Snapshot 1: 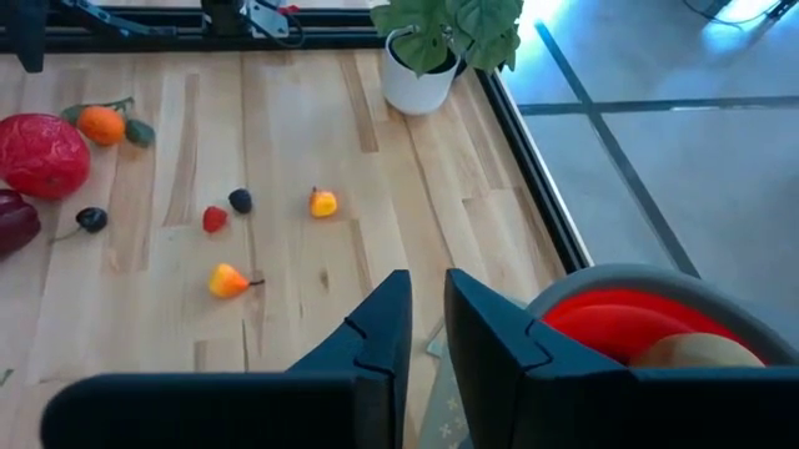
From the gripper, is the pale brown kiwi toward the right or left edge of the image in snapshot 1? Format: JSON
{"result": "right"}
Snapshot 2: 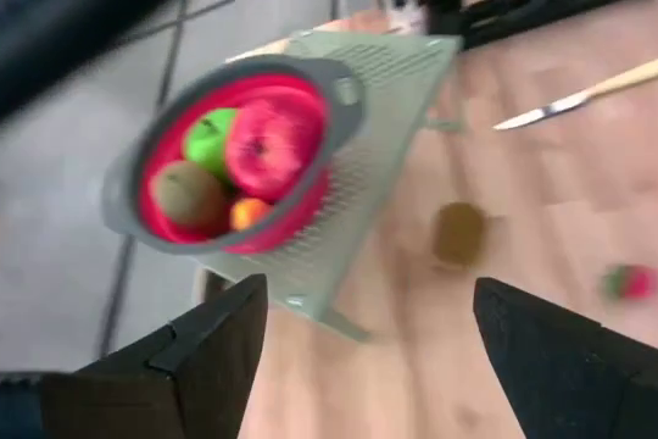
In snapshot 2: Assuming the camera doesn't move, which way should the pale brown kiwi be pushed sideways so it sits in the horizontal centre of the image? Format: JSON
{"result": "right"}
